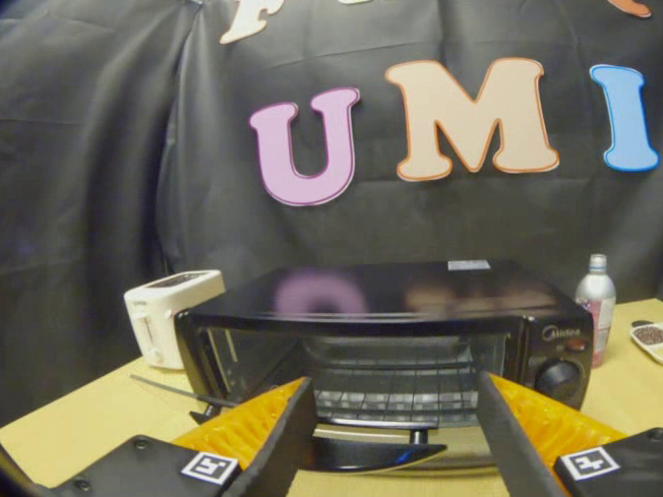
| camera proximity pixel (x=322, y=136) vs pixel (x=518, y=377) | pixel (x=518, y=377) |
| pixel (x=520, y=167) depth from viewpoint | 23.3 inches |
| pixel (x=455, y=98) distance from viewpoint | 23.9 inches |
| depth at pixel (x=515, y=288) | 10.3 inches |
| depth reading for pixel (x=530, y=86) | 21.3 inches |
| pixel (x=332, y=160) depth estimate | 29.0 inches |
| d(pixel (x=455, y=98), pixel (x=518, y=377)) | 25.4 inches |
